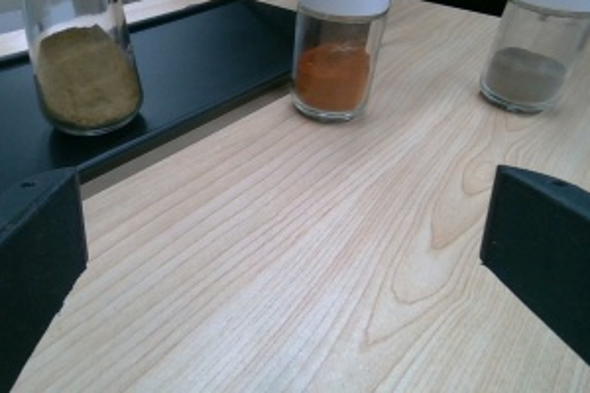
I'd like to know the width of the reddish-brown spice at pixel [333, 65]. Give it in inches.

My estimate is 2.0 inches.

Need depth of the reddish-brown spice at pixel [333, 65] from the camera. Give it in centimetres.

The reddish-brown spice at pixel [333, 65] sits about 29.5 centimetres away.

